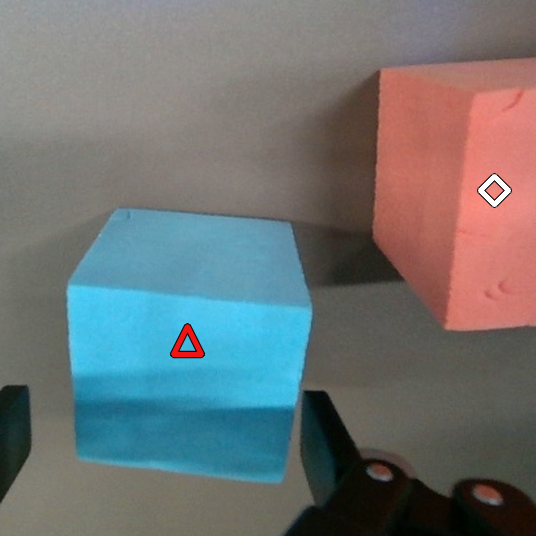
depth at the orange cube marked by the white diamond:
111 millimeters
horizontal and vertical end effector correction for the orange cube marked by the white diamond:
right: 76 millimeters and up: 75 millimeters
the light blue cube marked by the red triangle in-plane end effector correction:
right: 8 millimeters and up: 37 millimeters
